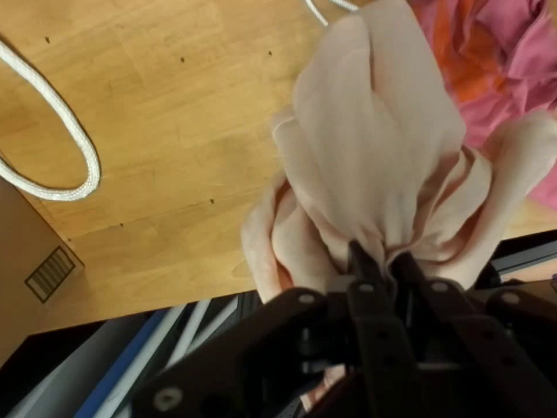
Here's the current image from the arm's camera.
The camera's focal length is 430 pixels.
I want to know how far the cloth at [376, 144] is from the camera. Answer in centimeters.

Estimated at 16.1 cm.

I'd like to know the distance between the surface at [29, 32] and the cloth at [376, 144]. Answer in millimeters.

~452 mm

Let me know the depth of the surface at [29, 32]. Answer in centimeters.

Depth: 46.1 cm.

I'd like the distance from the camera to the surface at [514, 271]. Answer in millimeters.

I'd estimate 967 mm.

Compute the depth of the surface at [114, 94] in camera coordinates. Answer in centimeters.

The surface at [114, 94] sits about 48.3 cm away.

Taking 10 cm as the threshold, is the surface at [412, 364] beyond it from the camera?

no

